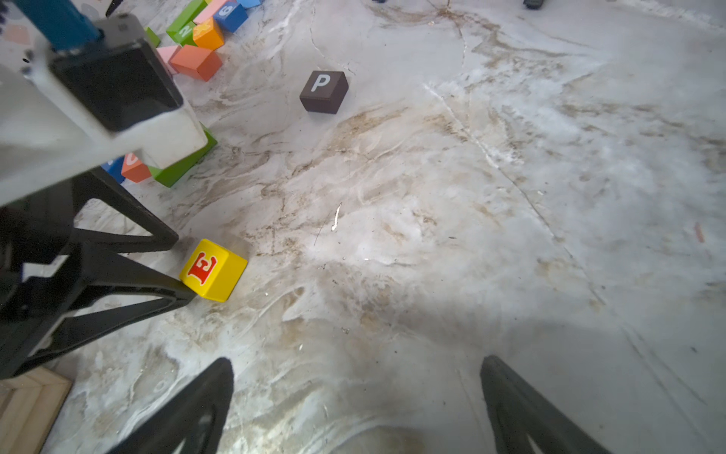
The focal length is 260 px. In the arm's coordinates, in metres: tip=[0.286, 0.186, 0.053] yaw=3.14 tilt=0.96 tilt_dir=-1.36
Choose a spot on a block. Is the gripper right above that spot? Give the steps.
Block: at (326, 87)
Going straight down, the gripper lands at: (382, 369)
Offset right in the picture ≈ -0.034 m
Offset up in the picture ≈ 0.185 m
Picture right, in the arm's axes = (cos(yaw), sin(yaw)) = (cos(3.14), sin(3.14)) = (-1.000, 0.002)
Picture up, in the arm's axes = (-sin(yaw), cos(yaw)) = (-0.002, -1.000)
Move = offset right × picture right + offset up × picture up = -0.034 × (-1.000, 0.002) + 0.185 × (-0.002, -1.000) = (0.034, -0.185) m
New position = tip + move = (0.286, 0.186) + (0.034, -0.185) = (0.320, 0.001) m
Distance to move = √(0.034² + (-0.185)²) = 0.188 m
Lined up (within 0.02 m)? 0.188 ≥ 0.02, so no
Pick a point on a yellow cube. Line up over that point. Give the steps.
Yellow cube: at (213, 270)
Going straight down, the gripper lands at: (382, 369)
Offset right in the picture ≈ -0.102 m
Offset up in the picture ≈ 0.051 m
Picture right, in the arm's axes = (cos(yaw), sin(yaw)) = (cos(3.14), sin(3.14)) = (-1.000, 0.002)
Picture up, in the arm's axes = (-sin(yaw), cos(yaw)) = (-0.002, -1.000)
Move = offset right × picture right + offset up × picture up = -0.102 × (-1.000, 0.002) + 0.051 × (-0.002, -1.000) = (0.102, -0.051) m
New position = tip + move = (0.286, 0.186) + (0.102, -0.051) = (0.388, 0.135) m
Distance to move = √(0.102² + (-0.051)²) = 0.114 m
Lined up before moving (within 0.02 m)? 0.114 ≥ 0.02, so no
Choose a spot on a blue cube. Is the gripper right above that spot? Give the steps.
Blue cube: at (230, 16)
Going straight down, the gripper lands at: (382, 369)
Offset right in the picture ≈ -0.168 m
Offset up in the picture ≈ 0.351 m
Picture right, in the arm's axes = (cos(yaw), sin(yaw)) = (cos(3.14), sin(3.14)) = (-1.000, 0.002)
Picture up, in the arm's axes = (-sin(yaw), cos(yaw)) = (-0.002, -1.000)
Move = offset right × picture right + offset up × picture up = -0.168 × (-1.000, 0.002) + 0.351 × (-0.002, -1.000) = (0.167, -0.351) m
New position = tip + move = (0.286, 0.186) + (0.167, -0.351) = (0.453, -0.165) m
Distance to move = √(0.167² + (-0.351)²) = 0.389 m
Lined up (within 0.02 m)? 0.389 ≥ 0.02, so no
